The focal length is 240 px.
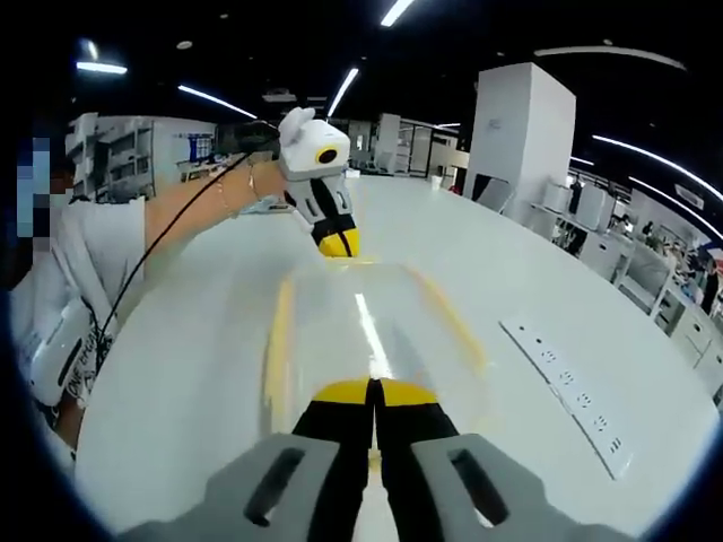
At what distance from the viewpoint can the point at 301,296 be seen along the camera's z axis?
0.325 meters

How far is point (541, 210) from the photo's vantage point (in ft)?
8.047

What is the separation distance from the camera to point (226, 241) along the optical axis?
470 mm

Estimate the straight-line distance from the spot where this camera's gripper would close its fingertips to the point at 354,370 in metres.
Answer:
0.111

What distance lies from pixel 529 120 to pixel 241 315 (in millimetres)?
3153

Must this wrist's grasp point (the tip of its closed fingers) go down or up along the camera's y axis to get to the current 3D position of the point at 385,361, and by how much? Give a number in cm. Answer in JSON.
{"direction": "down", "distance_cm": 3.6}

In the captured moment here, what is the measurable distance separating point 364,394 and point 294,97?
6.918 meters

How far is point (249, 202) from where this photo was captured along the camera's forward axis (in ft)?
0.980

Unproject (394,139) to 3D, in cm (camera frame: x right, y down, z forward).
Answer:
(57.7, -363.4, 560.4)

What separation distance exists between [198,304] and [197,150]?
6972 millimetres

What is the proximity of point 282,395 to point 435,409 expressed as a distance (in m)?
0.164

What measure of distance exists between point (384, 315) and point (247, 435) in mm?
218

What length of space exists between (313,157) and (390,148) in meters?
6.406

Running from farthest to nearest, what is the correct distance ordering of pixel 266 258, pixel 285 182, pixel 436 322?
pixel 266 258
pixel 436 322
pixel 285 182

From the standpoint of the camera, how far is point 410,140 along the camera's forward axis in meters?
5.635

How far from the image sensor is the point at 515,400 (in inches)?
7.64

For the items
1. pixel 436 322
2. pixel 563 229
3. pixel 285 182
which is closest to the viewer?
pixel 285 182

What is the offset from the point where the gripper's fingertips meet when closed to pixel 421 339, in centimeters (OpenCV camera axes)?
(4.7, 2.1, 14.7)

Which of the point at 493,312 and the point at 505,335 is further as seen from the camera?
the point at 493,312

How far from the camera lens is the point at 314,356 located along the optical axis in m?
0.237

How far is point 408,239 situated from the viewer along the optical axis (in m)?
0.558

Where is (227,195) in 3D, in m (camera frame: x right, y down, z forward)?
(-0.203, -0.111, 0.275)

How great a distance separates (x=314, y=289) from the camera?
1.127 feet

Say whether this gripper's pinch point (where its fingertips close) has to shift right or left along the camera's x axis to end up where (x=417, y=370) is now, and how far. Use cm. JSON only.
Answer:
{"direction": "right", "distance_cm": 3.5}

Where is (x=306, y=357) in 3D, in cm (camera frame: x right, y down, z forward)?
(-7.0, 8.6, 23.4)

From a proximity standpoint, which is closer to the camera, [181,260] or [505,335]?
[505,335]

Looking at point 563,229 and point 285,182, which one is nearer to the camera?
point 285,182
